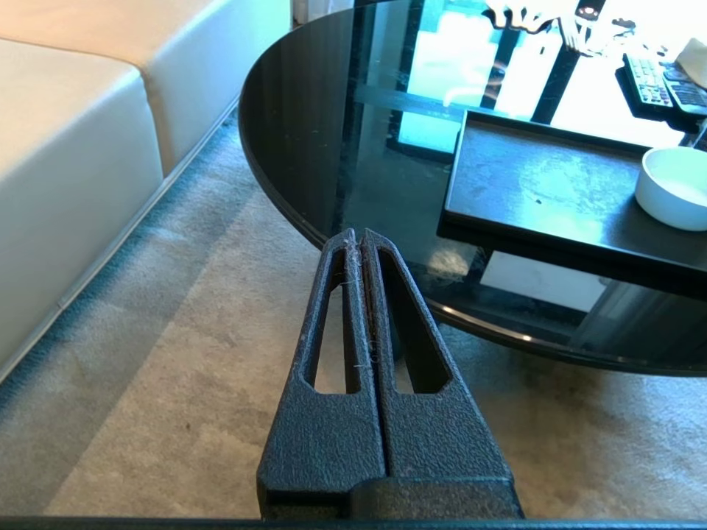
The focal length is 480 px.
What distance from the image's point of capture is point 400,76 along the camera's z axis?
2.728ft

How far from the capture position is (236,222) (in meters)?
1.20

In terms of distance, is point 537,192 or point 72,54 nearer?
point 537,192

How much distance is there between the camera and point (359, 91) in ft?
2.56

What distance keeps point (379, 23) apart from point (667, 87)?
1.736 feet

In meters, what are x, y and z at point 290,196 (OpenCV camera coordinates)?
(-0.078, -0.083, 0.581)

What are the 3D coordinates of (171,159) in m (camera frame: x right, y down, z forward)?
(-0.420, -0.242, 1.077)

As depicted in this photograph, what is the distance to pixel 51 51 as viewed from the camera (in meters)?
0.85

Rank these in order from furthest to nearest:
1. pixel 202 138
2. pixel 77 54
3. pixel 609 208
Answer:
pixel 202 138
pixel 77 54
pixel 609 208

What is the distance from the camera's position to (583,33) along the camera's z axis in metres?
1.04

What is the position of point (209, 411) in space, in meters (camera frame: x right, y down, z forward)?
(-0.260, 0.264, 0.842)

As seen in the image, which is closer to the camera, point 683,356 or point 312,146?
point 683,356

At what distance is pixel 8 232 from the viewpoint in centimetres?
62.9

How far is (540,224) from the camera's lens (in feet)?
1.91

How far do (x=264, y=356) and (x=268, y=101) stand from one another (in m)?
0.48

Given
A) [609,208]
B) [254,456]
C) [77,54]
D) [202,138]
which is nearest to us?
[609,208]

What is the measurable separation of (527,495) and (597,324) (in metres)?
0.45

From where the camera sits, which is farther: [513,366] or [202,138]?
[202,138]

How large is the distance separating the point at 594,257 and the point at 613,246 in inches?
1.12

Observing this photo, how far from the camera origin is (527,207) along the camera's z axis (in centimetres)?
60.2

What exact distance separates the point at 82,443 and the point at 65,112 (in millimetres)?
545

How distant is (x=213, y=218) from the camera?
120.9 cm

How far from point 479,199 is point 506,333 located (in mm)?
198
